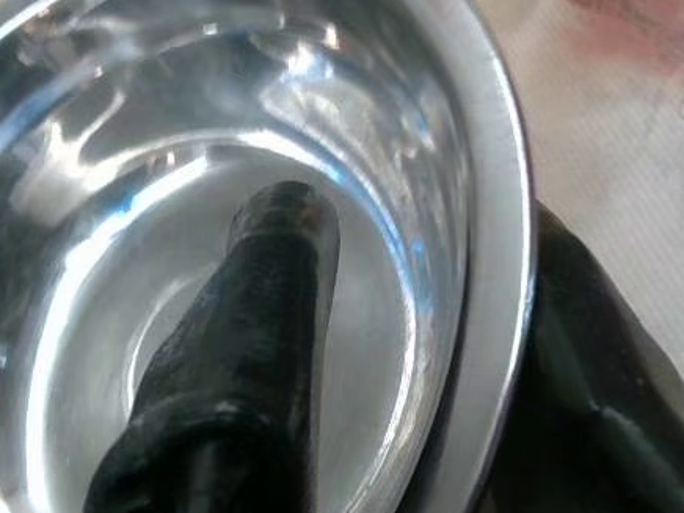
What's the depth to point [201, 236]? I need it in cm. 14.8 cm.
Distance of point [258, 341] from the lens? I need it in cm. 6.0 cm.
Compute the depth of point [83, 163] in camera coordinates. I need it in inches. 6.2 in.
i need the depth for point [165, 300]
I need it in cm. 14.7 cm.
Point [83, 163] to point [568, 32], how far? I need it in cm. 11.7 cm.
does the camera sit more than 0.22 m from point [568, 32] No.
